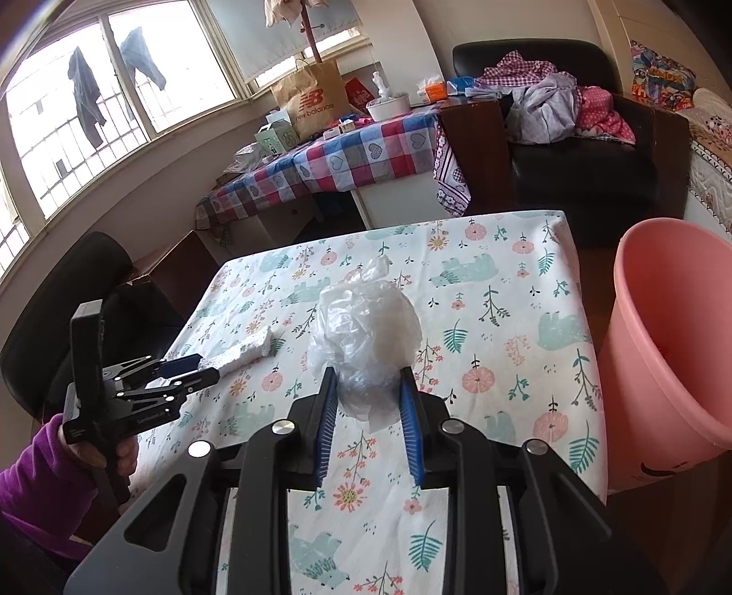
Relative to the camera, the spot at [580, 325] sits at a depth of 16 centimeters.
Relative to the camera, the spot at [322, 452] sits at a depth of 8 centimeters.
The estimated distance from the bag at pixel [361, 338] to the spot at [342, 437] is 12 centimeters.
The straight-line distance between the spot at [400, 493] and the spot at [580, 325] is 17 centimeters.
The straight-line distance between the spot at [322, 452] and the spot at [212, 449] is 3 centimeters.
Of the spot at [320, 176] and the bag at pixel [361, 338], the one farther from the camera is the spot at [320, 176].
